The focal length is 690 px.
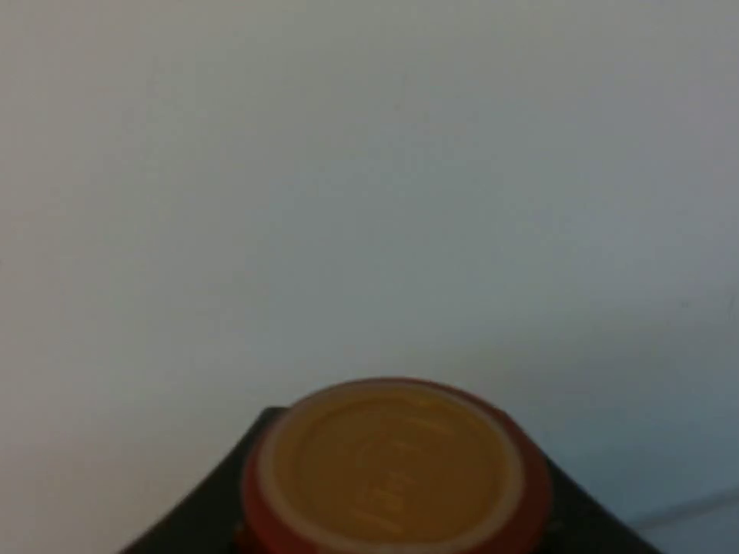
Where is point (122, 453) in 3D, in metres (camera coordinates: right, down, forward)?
(-0.084, 0.060, 0.236)

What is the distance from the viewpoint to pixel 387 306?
235mm

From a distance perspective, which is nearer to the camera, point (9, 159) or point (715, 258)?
point (9, 159)

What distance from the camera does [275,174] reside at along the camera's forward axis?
20.4 cm

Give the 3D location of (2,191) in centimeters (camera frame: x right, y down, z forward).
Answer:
(-9.7, -2.3, 18.6)

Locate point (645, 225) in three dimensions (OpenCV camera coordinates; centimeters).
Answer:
(9.7, -1.8, 24.4)

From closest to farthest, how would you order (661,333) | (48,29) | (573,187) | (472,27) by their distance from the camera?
(48,29) < (472,27) < (573,187) < (661,333)

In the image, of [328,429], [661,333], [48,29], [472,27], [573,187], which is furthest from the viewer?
[661,333]

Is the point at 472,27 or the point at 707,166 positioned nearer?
the point at 472,27

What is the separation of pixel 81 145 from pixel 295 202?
0.06 metres

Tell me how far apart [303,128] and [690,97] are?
0.12 m

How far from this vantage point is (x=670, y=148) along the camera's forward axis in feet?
0.76

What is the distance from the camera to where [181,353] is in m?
0.22

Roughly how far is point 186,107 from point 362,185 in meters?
0.06

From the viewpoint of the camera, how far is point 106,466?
0.778 feet

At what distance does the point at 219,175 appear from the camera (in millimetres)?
200

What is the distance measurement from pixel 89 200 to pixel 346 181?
73mm

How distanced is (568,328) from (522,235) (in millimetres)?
47

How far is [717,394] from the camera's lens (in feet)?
0.97

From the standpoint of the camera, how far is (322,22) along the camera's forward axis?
0.19 meters

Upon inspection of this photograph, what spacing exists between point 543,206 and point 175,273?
120mm

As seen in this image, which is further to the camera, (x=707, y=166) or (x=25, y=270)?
(x=707, y=166)

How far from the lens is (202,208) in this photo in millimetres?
203
